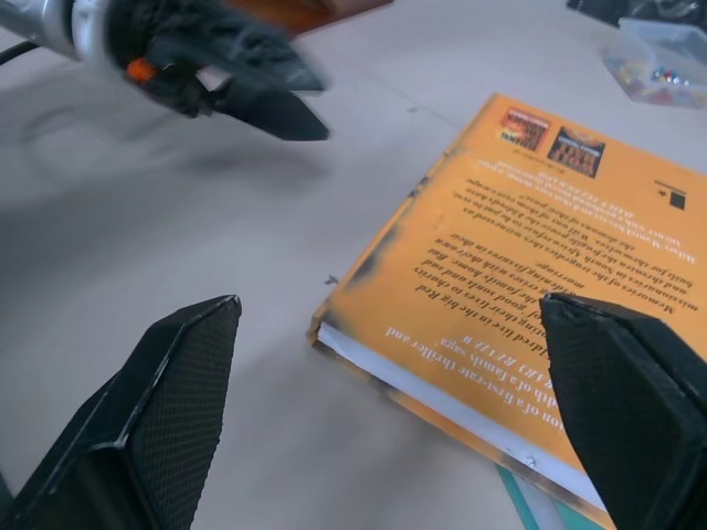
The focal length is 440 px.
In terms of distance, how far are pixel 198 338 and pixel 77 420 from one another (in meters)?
0.022

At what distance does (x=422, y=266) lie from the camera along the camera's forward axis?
18.9cm

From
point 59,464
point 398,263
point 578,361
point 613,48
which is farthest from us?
point 613,48

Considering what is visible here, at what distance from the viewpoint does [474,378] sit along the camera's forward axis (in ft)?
0.546

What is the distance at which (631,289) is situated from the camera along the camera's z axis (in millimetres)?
187

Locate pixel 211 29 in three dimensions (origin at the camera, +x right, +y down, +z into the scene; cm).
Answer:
(-6.8, -11.8, 21.5)

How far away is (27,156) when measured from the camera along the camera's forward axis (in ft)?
0.922

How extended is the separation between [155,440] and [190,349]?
1.6 centimetres

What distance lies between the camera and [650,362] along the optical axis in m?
0.065

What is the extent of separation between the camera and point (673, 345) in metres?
0.067

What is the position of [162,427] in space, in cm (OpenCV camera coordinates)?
(-2.7, 2.4, 6.4)

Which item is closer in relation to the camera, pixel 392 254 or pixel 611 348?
pixel 611 348

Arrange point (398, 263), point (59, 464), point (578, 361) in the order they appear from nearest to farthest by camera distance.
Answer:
point (59, 464) → point (578, 361) → point (398, 263)

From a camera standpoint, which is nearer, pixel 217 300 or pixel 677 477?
pixel 677 477

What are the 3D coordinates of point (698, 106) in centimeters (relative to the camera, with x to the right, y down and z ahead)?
(37.0, -16.7, 45.4)

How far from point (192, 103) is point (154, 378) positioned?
0.226 m

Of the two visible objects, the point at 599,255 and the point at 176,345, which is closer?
the point at 176,345

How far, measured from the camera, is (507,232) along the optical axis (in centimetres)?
20.2

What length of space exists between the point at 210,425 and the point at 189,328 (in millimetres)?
21

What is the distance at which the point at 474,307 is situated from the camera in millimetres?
179

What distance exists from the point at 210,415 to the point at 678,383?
7.7 centimetres

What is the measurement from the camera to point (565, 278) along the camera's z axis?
0.618ft
